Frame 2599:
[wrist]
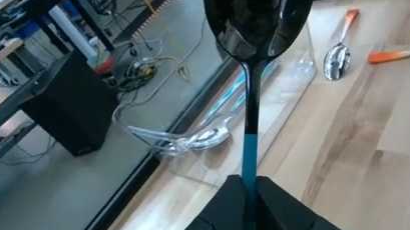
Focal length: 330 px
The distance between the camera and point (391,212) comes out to 26.1 centimeters.
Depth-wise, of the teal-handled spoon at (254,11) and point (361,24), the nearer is the teal-handled spoon at (254,11).
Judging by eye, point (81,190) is 217.3 centimeters from the camera.
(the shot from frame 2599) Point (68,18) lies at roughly 367.2 centimeters from the camera.
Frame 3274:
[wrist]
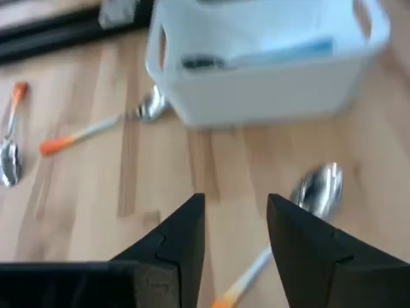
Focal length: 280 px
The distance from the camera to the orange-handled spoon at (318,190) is 21.5 centimeters.
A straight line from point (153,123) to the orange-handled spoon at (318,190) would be 18.6 centimeters long.
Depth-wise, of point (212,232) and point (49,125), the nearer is point (212,232).
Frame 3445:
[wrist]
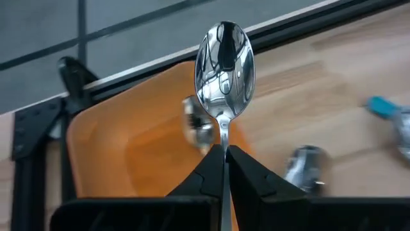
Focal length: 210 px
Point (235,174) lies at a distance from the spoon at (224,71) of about 5.4 centimeters.
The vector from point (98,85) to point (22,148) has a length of 10.3 centimeters.
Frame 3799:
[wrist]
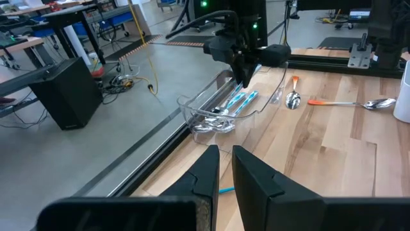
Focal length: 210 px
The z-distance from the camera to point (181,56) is 349.2 centimeters.
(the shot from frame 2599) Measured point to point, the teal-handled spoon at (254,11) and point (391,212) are 24.6 centimeters apart.
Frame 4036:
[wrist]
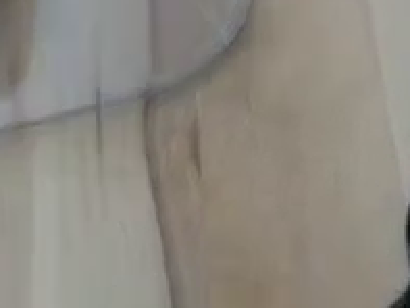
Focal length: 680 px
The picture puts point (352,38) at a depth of 15.5 centimeters.
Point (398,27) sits 15.2 centimeters from the camera.
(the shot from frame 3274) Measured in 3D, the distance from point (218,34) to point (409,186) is 25.5 centimeters.
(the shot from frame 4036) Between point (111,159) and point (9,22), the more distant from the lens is point (9,22).
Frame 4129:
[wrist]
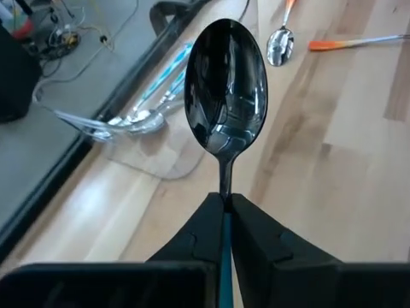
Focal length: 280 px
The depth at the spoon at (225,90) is 11.1 centimeters.
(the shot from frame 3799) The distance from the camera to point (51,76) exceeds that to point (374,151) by 158.9 centimeters.
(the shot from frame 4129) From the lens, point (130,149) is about 34.8 centimeters away.
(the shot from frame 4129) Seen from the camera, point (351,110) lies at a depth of 28.8 centimeters.
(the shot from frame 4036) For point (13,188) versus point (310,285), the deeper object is point (13,188).
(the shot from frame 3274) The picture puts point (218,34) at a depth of 33.3 centimeters.
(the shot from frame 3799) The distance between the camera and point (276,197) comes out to 5.8 centimeters.
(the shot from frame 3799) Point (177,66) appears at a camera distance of 316.6 centimeters.
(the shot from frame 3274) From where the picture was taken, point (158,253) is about 6.1 centimeters away.
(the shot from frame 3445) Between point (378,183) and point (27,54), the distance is 210.9 centimeters.
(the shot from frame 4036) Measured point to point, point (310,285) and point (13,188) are 8.1 centimeters apart.
